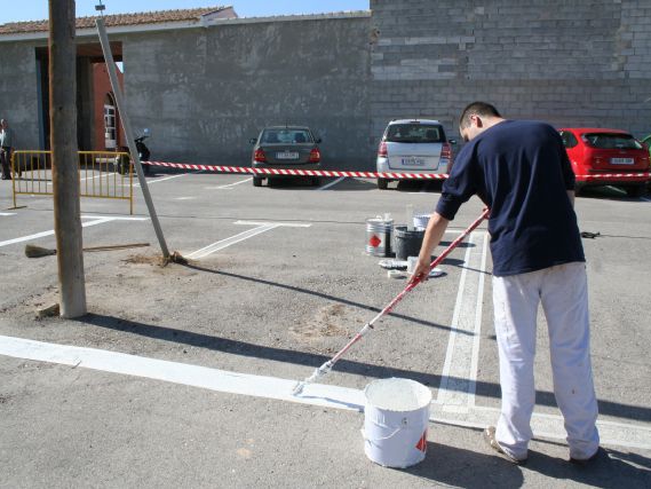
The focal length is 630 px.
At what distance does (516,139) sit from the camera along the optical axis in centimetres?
306

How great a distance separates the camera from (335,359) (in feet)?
12.8

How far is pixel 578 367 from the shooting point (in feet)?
10.1

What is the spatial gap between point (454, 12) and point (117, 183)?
1177 cm

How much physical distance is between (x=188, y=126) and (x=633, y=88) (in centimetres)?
1497

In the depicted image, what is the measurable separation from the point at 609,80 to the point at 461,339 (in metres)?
17.8

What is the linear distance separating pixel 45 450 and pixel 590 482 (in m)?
2.72

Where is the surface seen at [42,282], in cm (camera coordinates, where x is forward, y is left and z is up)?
(657, 292, -39)

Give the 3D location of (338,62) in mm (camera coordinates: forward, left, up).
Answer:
(21420, -426, 6148)

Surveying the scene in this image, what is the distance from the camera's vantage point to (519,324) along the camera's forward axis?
311 centimetres

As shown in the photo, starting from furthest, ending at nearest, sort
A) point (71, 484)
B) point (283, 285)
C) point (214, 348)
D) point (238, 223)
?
point (238, 223) → point (283, 285) → point (214, 348) → point (71, 484)

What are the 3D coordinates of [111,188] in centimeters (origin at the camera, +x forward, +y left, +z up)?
(1610, 543, 142)

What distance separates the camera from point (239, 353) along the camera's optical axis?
4.64 meters

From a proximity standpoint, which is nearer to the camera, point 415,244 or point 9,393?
point 9,393

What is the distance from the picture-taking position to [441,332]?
5086 mm

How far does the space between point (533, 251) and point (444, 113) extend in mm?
18554

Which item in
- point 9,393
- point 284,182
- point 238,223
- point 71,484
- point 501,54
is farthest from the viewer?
point 501,54

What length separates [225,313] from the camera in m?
5.56

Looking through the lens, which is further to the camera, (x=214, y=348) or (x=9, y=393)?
(x=214, y=348)

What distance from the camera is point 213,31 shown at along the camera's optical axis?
883 inches

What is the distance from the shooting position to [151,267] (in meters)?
7.19

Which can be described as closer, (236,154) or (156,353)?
(156,353)

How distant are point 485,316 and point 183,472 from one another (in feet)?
10.6
